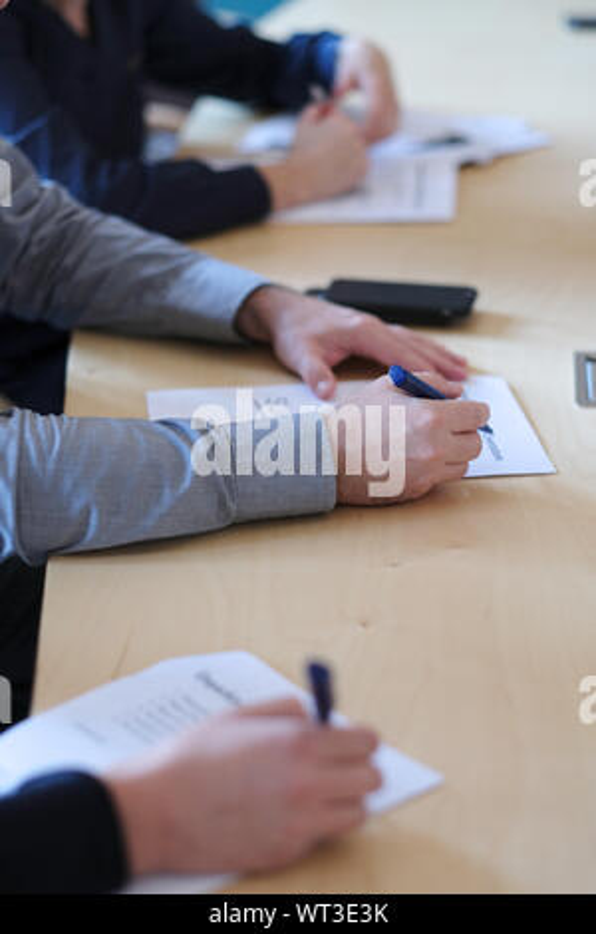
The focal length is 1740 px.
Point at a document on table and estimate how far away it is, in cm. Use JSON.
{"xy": [295, 396], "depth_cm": 130.6}
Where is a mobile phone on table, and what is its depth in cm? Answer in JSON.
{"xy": [404, 301], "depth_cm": 142.8}
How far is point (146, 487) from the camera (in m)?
1.130
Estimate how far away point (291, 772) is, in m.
0.923
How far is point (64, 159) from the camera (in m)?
1.621
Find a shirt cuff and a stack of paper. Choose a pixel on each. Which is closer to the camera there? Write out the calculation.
Shirt cuff: at (293, 467), depth ≈ 115.5 cm
Stack of paper: at (404, 167), depth ≈ 179.6 cm
Comparison: 115.5 < 179.6
Closer to the camera: shirt cuff
